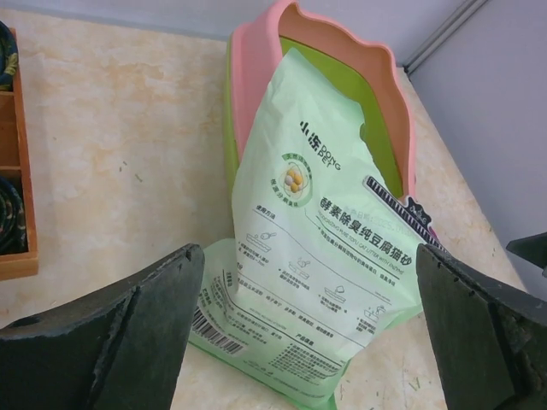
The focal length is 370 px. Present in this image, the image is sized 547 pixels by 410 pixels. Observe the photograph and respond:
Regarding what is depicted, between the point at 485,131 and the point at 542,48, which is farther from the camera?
the point at 485,131

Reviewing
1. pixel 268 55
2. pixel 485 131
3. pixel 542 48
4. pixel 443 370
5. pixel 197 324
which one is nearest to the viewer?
pixel 443 370

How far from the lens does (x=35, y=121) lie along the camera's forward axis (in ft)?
1.421

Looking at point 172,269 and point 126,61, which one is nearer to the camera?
point 172,269

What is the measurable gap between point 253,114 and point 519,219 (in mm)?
703

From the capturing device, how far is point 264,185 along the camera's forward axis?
1.056ft

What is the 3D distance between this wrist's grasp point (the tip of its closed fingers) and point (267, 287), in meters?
0.171

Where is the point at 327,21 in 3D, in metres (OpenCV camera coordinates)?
(0.081, -0.271, 0.539)

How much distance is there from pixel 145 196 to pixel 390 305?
0.303 metres

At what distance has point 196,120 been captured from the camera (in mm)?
538

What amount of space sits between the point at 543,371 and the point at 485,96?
36.50 inches

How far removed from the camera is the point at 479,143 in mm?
848

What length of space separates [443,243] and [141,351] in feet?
2.226

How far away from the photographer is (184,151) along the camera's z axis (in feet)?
1.656

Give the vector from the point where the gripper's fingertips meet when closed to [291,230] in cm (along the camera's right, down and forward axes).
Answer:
(0.1, 0.3, 17.4)

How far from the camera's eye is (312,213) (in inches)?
13.44

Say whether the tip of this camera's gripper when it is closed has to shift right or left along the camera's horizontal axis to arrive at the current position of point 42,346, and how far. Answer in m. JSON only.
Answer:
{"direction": "left", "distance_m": 0.053}

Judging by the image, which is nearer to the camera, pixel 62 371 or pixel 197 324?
pixel 62 371

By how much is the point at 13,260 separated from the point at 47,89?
0.765 feet

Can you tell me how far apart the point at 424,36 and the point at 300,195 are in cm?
76.4

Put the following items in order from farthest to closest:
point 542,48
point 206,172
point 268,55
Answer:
1. point 542,48
2. point 206,172
3. point 268,55

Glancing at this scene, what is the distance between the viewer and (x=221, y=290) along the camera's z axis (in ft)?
1.059

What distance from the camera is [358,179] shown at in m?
0.378

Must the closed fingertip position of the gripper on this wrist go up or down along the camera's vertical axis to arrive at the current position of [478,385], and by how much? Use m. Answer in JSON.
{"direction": "down", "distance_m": 0.028}

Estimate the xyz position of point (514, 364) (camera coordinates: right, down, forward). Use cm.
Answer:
(5.1, 3.4, 7.3)

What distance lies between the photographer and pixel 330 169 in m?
0.369

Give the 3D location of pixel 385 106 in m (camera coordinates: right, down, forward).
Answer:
(0.189, -0.166, 0.606)
